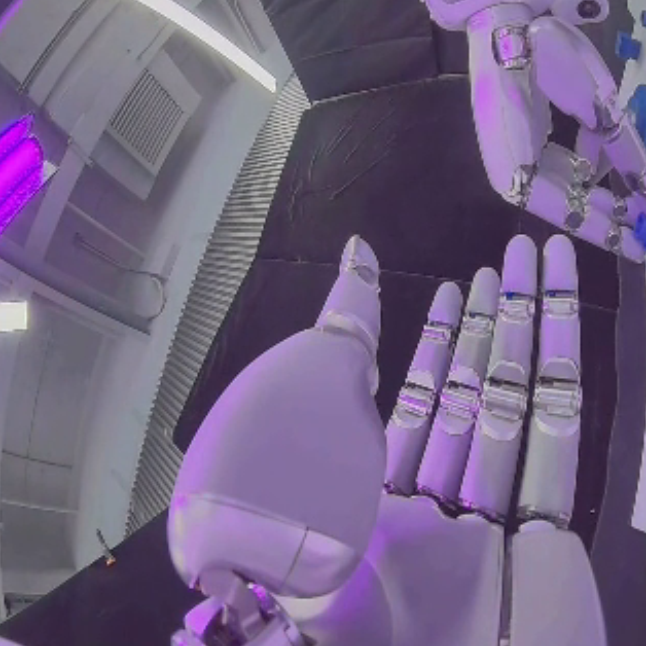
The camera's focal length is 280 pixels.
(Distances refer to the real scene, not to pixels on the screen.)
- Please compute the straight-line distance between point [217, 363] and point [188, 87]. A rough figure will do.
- 1.9 meters
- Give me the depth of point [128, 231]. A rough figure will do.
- 1.8 meters
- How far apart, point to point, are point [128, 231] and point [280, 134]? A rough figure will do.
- 1.3 meters
